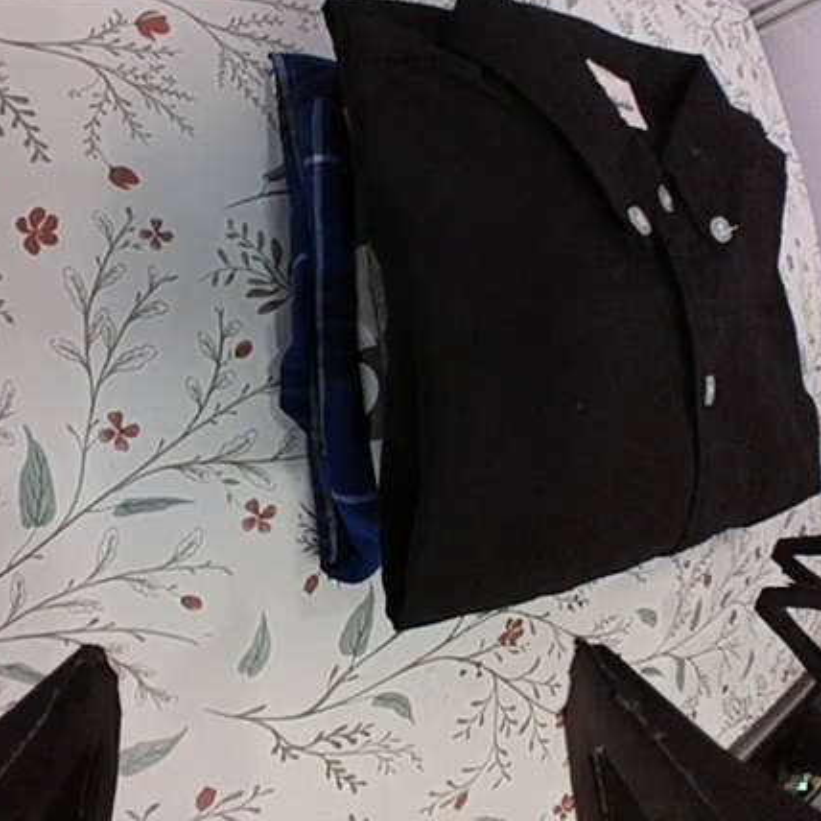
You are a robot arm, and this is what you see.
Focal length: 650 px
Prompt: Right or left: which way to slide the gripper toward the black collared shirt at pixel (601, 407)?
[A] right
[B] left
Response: [A]

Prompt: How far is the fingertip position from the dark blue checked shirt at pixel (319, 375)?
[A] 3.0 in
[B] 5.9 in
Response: [B]

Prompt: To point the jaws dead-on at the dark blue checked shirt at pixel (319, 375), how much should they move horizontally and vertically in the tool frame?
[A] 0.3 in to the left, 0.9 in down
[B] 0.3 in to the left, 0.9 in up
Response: [A]

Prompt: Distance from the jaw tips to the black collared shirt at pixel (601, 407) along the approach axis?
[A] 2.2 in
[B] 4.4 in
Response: [B]

